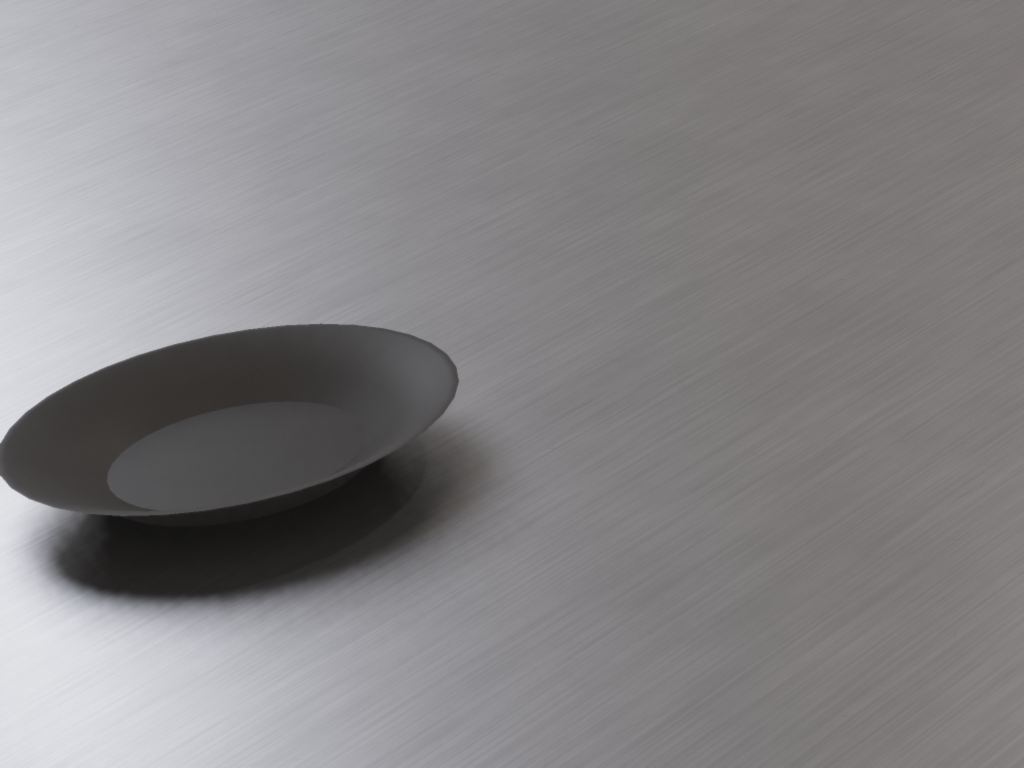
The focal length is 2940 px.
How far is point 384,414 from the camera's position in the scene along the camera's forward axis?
1026 millimetres

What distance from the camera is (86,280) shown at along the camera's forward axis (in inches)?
48.59

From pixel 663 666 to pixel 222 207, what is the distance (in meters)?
0.52

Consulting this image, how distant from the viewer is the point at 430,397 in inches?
39.82

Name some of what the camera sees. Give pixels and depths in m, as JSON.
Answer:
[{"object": "plate", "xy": [228, 423], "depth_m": 1.050}]

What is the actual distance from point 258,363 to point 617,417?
146 millimetres

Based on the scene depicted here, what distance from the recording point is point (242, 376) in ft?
3.52

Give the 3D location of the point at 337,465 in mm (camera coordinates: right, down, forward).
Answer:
(-59, 28, 1000)

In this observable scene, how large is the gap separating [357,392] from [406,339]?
0.03 meters

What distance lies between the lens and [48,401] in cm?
105.3

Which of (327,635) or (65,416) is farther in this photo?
(65,416)

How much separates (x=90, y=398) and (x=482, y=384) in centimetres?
14.2

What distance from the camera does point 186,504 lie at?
988mm

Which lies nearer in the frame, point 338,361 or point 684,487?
point 684,487

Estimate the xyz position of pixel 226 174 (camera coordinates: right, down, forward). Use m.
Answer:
(-0.131, -0.096, 1.344)

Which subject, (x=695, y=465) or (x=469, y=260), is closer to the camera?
(x=695, y=465)

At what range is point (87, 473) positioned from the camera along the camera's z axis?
1.02 metres

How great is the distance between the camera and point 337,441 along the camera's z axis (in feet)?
3.35
